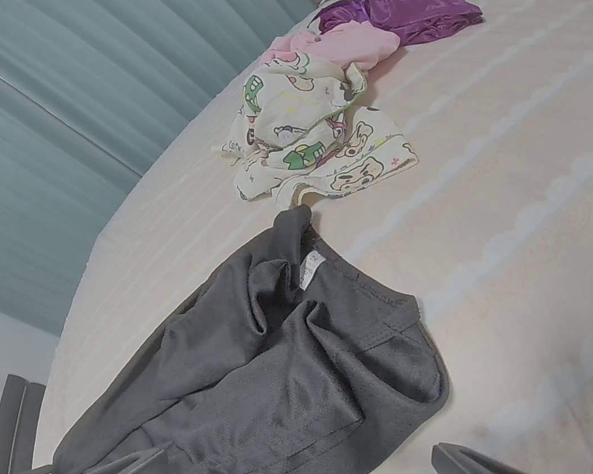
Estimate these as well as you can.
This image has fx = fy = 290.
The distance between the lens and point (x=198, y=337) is 0.224 meters.
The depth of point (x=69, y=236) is 1.643 meters.
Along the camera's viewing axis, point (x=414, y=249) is 0.186 meters out.
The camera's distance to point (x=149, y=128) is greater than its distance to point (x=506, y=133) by 1.302 meters.
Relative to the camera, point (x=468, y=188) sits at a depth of 0.188 meters.
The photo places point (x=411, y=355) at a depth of 0.135 meters.
